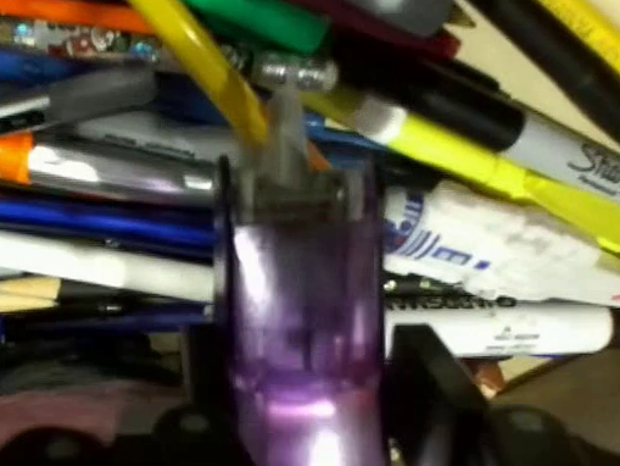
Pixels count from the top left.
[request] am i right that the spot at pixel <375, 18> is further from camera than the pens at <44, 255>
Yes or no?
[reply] No
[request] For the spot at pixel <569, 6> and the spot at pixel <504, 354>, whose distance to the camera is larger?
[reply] The spot at pixel <504, 354>
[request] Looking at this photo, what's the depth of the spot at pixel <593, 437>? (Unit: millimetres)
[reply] 280 mm
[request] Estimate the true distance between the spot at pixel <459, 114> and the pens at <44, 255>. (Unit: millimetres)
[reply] 108 mm
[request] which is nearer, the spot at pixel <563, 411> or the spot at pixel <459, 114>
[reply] The spot at pixel <459, 114>
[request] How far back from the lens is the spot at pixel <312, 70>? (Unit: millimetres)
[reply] 200 mm
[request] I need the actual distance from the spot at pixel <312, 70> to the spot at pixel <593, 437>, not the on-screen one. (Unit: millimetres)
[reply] 149 mm
